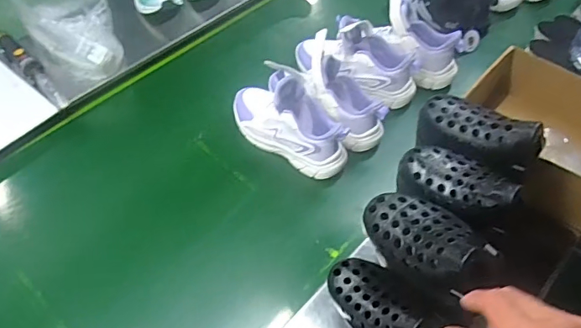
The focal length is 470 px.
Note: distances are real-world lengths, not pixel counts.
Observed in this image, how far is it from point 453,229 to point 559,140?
440 mm

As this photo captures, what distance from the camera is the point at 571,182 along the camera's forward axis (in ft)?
2.173

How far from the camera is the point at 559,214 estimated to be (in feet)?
2.255

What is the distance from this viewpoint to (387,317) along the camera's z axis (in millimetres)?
471

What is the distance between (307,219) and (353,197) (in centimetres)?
8.5

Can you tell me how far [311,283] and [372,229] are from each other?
0.227 metres

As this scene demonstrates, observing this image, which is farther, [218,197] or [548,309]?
[218,197]

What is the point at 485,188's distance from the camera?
1.684 ft

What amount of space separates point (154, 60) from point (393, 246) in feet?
2.205

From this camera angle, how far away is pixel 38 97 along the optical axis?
2.708 ft

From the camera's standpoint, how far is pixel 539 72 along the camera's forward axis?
32.13 inches

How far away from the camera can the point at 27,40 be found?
927 mm

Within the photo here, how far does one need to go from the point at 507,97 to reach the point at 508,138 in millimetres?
352

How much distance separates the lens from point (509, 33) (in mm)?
1119

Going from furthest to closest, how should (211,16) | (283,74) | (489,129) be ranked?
(211,16), (283,74), (489,129)

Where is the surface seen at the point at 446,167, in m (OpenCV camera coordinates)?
(0.185, 0.004, 0.557)

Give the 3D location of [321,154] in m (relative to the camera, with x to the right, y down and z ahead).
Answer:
(0.050, -0.016, 0.759)

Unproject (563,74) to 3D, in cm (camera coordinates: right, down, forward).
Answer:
(45.9, -15.0, 78.8)

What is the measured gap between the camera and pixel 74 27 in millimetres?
867

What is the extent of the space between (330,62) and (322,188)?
0.215 metres

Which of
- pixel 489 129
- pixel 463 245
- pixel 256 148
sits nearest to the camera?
pixel 463 245

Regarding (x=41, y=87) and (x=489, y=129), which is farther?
(x=41, y=87)

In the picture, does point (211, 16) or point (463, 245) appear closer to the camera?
point (463, 245)
